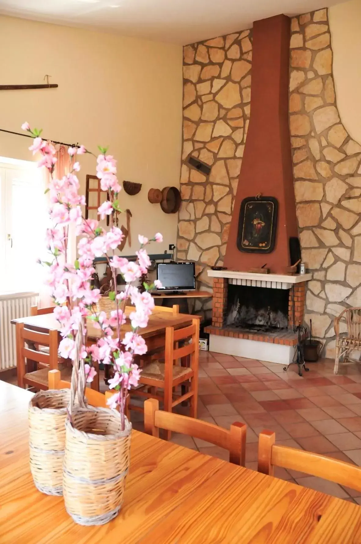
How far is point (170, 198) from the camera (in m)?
5.57
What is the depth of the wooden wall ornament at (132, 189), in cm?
503.1
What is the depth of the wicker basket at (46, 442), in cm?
97.0
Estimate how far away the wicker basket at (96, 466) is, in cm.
88.0
